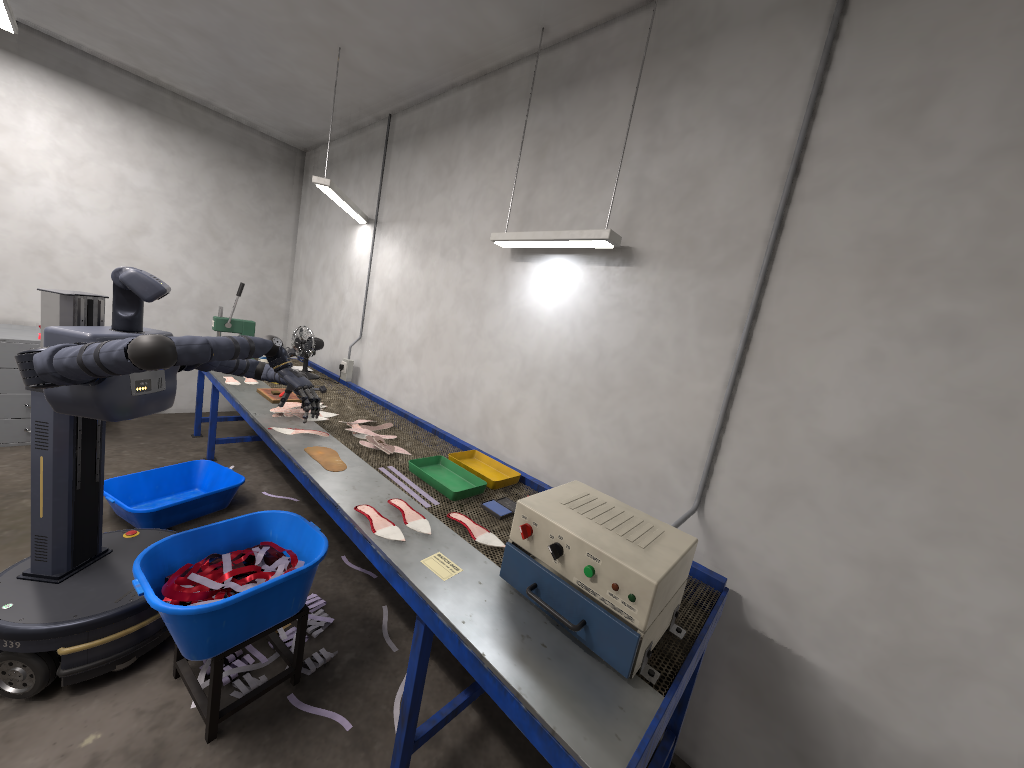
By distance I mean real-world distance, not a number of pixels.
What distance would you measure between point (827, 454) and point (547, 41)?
2053 millimetres

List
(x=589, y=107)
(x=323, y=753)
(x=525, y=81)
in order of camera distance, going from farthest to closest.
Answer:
(x=525, y=81) > (x=589, y=107) > (x=323, y=753)

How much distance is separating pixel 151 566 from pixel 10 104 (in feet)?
11.647

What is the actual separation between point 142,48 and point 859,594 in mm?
4623

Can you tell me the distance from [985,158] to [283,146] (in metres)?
4.639

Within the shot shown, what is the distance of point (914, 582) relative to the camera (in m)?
0.952

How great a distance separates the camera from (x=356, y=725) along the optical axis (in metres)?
1.219

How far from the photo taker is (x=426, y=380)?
2334 mm

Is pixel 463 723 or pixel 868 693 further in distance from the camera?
pixel 463 723

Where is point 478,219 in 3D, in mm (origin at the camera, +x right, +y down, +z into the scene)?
(-186, -912, 2045)

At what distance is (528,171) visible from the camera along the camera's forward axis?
71.49 inches

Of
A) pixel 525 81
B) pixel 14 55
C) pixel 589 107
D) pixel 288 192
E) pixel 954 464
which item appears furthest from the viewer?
pixel 288 192

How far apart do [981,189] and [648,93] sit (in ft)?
3.418

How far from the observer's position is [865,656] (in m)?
1.009

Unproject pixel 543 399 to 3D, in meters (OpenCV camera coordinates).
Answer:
(0.148, 0.073, 1.734)

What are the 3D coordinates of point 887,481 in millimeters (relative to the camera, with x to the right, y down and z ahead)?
(1004, 261, 987)

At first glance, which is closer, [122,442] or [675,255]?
[675,255]

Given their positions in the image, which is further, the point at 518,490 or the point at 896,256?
the point at 518,490

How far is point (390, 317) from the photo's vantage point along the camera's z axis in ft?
8.611

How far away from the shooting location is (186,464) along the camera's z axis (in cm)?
229.7

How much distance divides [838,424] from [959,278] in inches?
17.23

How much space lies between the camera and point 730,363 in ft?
4.042

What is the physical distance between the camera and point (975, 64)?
35.42 inches
